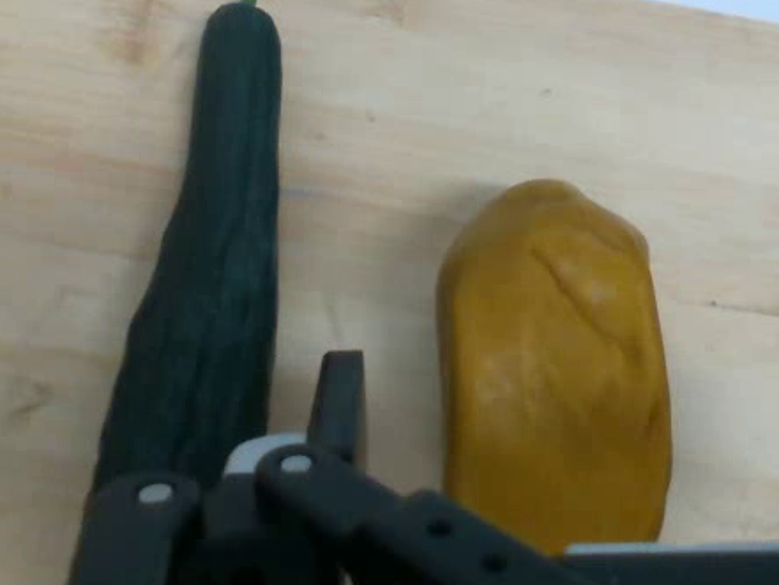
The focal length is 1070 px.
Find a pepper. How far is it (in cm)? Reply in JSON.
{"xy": [557, 364], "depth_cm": 21.4}
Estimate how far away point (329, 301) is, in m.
0.264
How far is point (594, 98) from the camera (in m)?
0.283
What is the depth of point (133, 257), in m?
0.262
